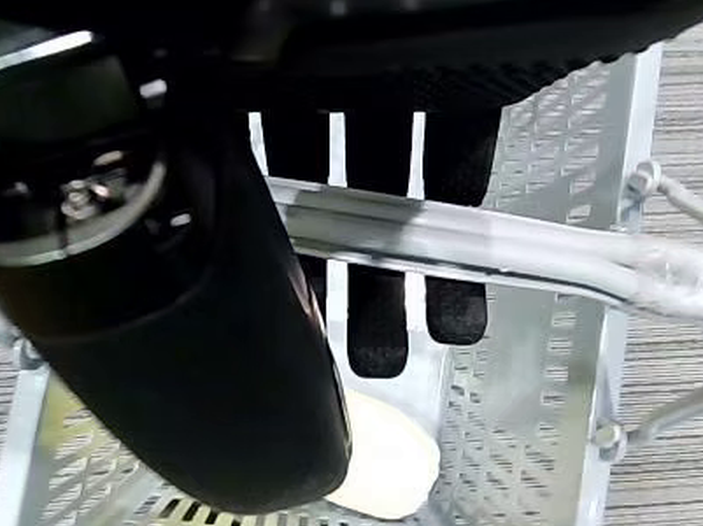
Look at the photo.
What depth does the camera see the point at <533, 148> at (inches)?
14.2 in from the camera.
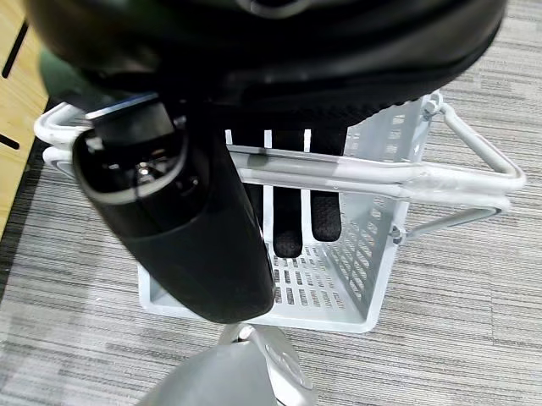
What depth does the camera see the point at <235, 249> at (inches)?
2.8 in from the camera.
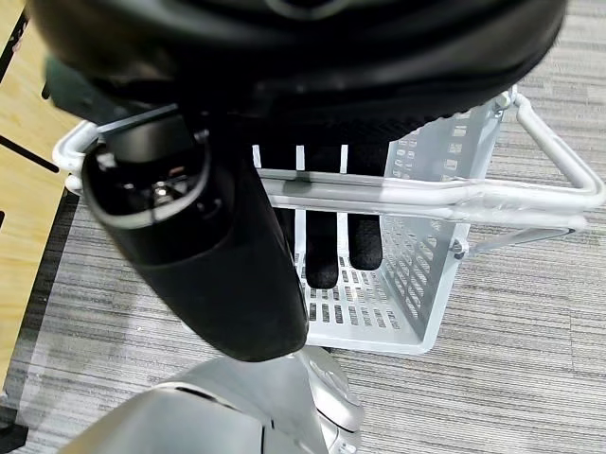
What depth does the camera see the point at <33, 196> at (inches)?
22.5 in from the camera.
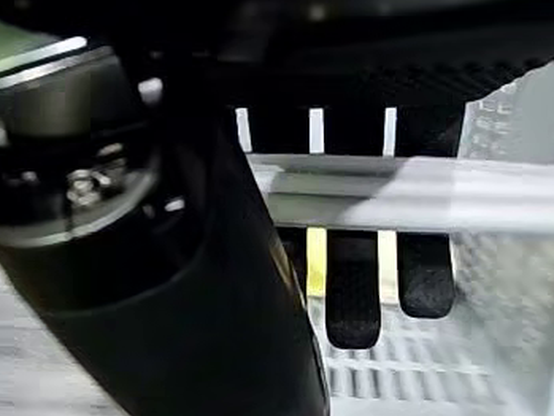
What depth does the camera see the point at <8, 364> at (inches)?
25.0 in from the camera.
